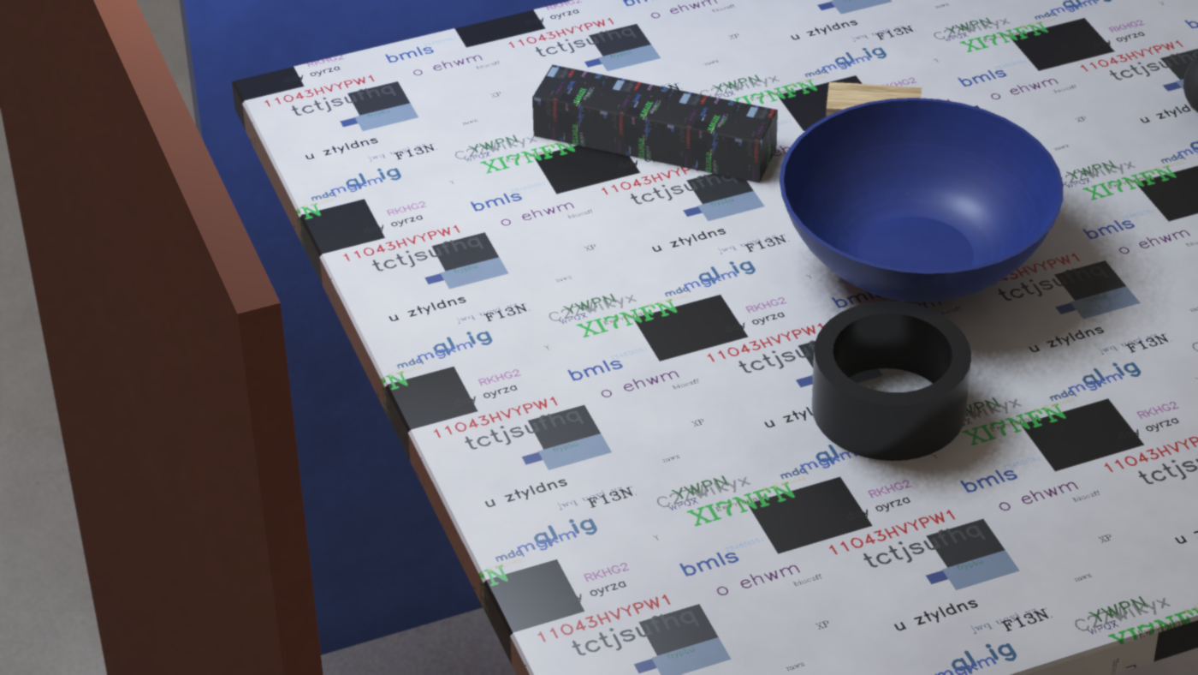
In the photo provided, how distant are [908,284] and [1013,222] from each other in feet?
0.438

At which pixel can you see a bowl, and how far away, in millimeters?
[920, 196], 2027 millimeters

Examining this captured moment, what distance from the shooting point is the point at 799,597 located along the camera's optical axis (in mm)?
1753

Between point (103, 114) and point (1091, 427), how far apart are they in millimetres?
681

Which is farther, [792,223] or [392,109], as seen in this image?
[392,109]

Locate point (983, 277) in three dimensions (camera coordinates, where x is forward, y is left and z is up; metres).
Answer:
(1.894, -0.252, 0.040)

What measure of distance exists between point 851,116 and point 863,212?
67 millimetres

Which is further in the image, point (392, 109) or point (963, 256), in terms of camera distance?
point (392, 109)

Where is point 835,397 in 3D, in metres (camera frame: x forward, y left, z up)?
(1.829, -0.150, -0.038)

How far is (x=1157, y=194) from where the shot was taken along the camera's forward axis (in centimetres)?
204.0

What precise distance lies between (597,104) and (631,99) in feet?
0.081

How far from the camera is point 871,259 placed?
6.515 feet

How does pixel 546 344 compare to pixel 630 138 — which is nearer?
pixel 546 344

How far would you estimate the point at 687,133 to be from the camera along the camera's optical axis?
2049mm

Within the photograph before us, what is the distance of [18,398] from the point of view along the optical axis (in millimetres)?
2994

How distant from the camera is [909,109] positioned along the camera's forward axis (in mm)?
2021

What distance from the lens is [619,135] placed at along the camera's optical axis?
207.2 cm

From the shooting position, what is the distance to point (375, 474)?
259.8 cm
